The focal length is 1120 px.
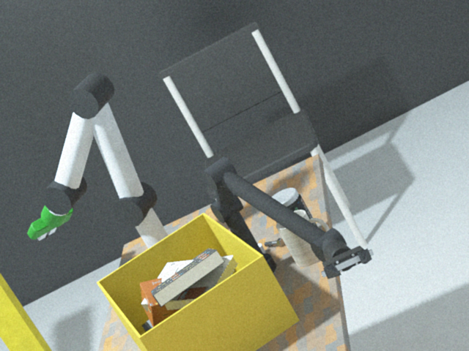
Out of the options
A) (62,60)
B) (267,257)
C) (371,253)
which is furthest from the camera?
(62,60)

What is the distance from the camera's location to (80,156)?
9.154ft

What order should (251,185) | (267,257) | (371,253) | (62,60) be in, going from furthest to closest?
(62,60)
(267,257)
(251,185)
(371,253)

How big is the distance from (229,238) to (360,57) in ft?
8.572

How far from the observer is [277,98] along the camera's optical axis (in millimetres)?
5006

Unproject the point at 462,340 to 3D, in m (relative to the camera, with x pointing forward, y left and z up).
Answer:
(3.293, -0.670, -0.487)

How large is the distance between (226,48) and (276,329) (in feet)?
6.795

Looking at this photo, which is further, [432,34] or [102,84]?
[432,34]

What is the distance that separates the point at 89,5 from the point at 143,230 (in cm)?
215.6

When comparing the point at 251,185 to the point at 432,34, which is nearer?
the point at 251,185

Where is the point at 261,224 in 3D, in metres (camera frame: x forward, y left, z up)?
(2.874, -0.069, -0.125)

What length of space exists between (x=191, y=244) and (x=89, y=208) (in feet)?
8.352

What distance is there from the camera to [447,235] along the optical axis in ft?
12.746

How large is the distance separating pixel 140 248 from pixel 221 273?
2.574 feet

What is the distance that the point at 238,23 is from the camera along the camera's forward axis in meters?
4.878

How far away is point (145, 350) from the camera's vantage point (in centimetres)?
232.6

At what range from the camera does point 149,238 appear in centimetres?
288.8

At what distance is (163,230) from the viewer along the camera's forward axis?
2904mm

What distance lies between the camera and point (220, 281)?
2386 millimetres

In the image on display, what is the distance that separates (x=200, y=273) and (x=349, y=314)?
1.527 m

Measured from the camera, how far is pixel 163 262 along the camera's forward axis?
8.648 feet

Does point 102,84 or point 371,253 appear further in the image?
point 102,84

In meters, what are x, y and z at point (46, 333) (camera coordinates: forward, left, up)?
(4.870, 0.819, -0.688)
